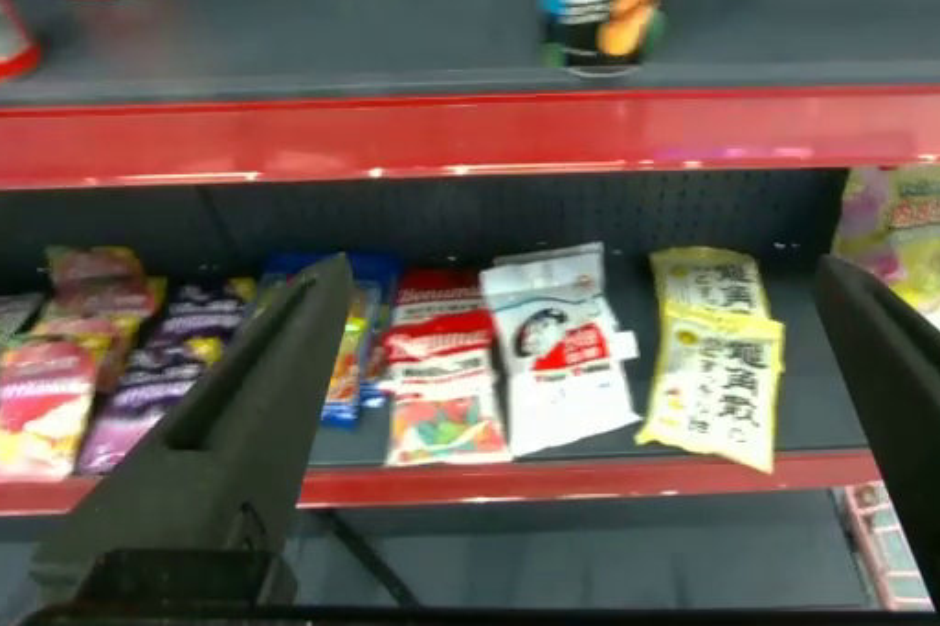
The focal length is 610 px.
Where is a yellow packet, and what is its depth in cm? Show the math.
Location: (722, 349)
Endpoints: (655, 371), (776, 398)
Size in the image = √((776 - 655)² + (398 - 371)²) = 124 px
Real size ≈ 12.5 cm
Depth = focal length × real size / size in the image = 610 × 12.5 / 124 = 61.5 cm
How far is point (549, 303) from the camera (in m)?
0.684
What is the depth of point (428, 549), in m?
0.941
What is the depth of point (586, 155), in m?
0.309
